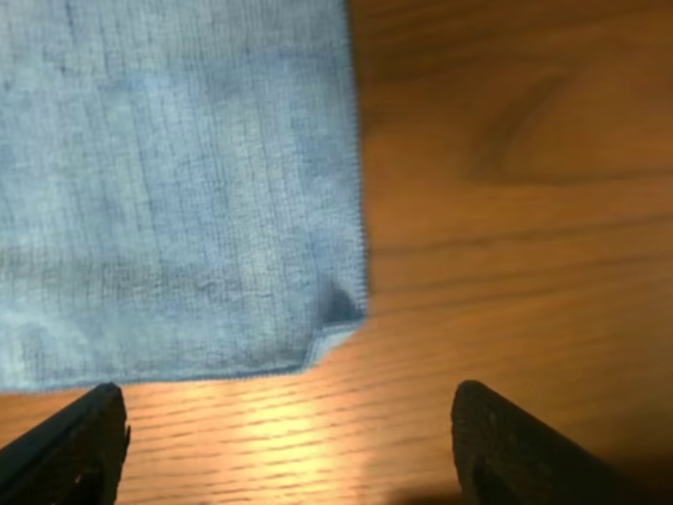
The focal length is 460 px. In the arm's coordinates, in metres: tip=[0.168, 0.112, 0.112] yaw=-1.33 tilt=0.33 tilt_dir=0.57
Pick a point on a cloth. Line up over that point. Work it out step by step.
Cloth: at (101, 222)
Where the gripper would land: (313, 292)
Offset right in the image ≈ -0.105 m
Offset up in the image ≈ 0.033 m
Image right, in the arm's axes = (cos(yaw), sin(yaw)) = (cos(-1.33), sin(-1.33)) = (0.238, -0.971)
Image up, in the arm's axes = (-sin(yaw), cos(yaw)) = (0.971, 0.238)
Move = offset right × image right + offset up × image up = -0.105 × (0.238, -0.971) + 0.033 × (0.971, 0.238) = (0.007, 0.110) m
New position = tip + move = (0.168, 0.112) + (0.007, 0.110) = (0.175, 0.222) m
Length of the move = √(0.007² + 0.110²) = 0.110 m
Lined up to begin with (within 0.02 m)? 0.110 ≥ 0.02, so no
